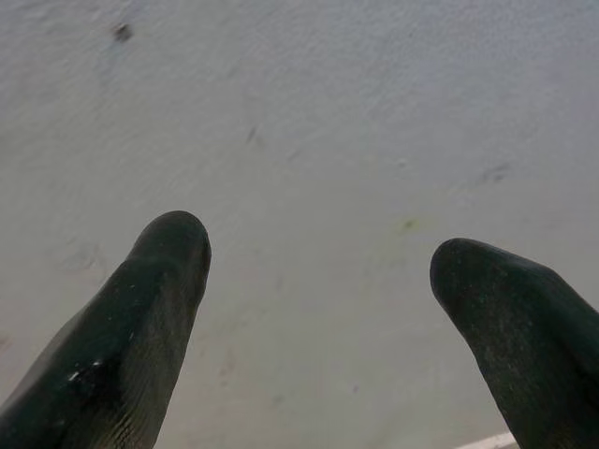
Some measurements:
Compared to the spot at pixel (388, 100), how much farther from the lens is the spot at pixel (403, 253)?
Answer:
approximately 8.2 centimeters
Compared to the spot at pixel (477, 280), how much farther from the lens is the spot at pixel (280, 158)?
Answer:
approximately 14.7 centimeters
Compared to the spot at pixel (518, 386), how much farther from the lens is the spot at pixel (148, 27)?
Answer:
approximately 10.7 centimeters
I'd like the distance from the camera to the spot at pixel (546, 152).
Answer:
approximately 27.8 centimeters
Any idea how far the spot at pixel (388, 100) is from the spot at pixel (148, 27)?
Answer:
approximately 13.4 centimeters
